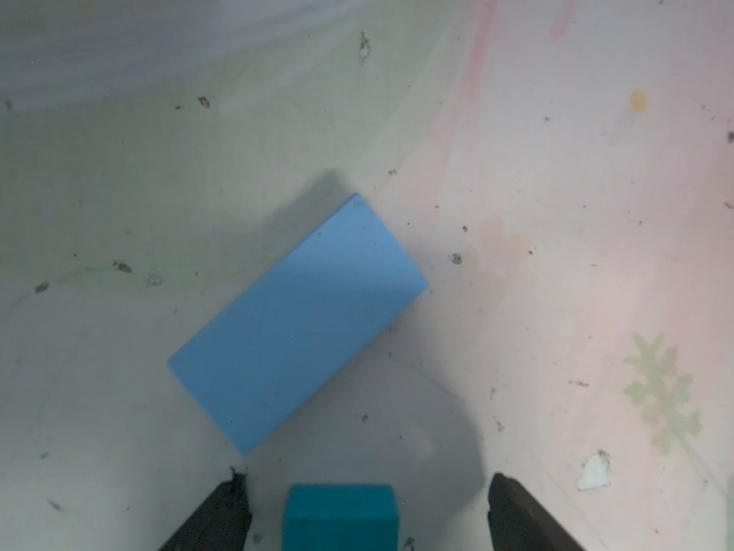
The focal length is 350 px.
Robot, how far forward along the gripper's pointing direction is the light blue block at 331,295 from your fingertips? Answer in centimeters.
Around 1.2 centimetres to go.
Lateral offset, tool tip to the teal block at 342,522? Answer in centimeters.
Roughly 0.7 centimetres left.
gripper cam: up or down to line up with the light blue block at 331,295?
The answer is up.
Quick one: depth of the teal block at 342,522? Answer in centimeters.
It's 8.2 centimetres away.
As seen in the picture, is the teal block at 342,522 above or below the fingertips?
The teal block at 342,522 appears below the fingertips in the picture.
